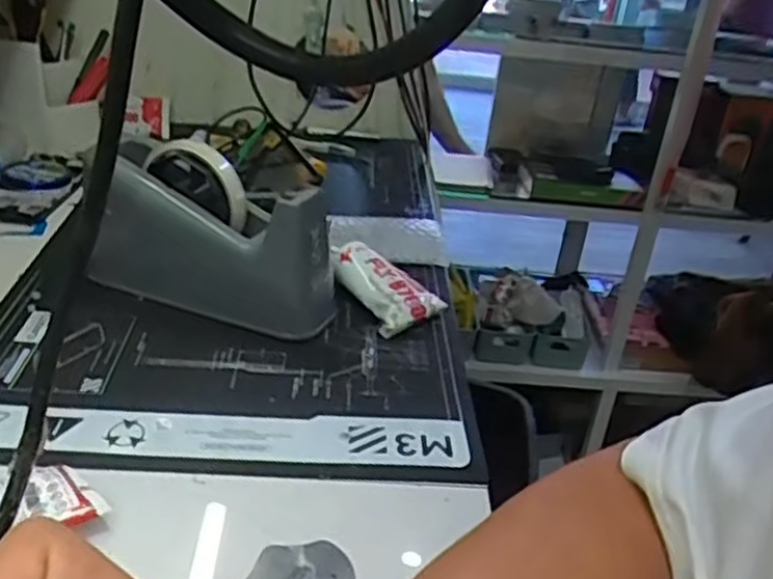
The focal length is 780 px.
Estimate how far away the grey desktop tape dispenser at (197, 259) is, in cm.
57.9
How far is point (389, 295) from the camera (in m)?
0.596
